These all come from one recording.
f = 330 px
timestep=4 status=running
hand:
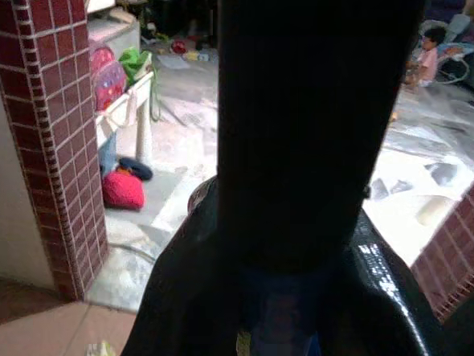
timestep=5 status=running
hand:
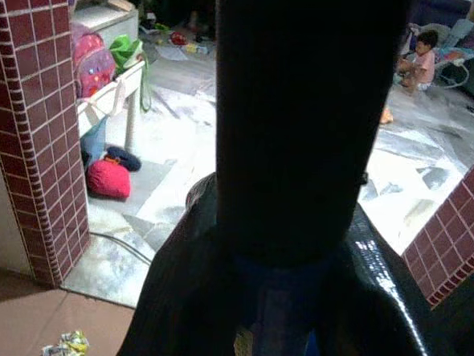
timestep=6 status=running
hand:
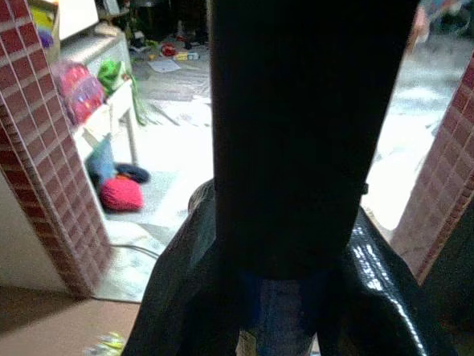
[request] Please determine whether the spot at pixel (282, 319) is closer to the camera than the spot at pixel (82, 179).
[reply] yes
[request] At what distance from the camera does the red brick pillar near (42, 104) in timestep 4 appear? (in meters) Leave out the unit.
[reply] 0.545
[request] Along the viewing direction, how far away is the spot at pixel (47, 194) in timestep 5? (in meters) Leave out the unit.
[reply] 0.704
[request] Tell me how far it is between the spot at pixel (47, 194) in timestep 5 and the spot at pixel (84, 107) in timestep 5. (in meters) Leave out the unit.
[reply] 0.271
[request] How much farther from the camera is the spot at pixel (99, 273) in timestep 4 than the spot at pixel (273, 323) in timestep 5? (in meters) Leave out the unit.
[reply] 0.883
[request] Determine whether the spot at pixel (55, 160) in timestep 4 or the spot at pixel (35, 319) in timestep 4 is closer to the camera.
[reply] spot at pixel (55, 160) in timestep 4
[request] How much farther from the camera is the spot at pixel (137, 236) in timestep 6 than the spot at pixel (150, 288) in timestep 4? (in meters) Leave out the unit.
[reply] 1.080
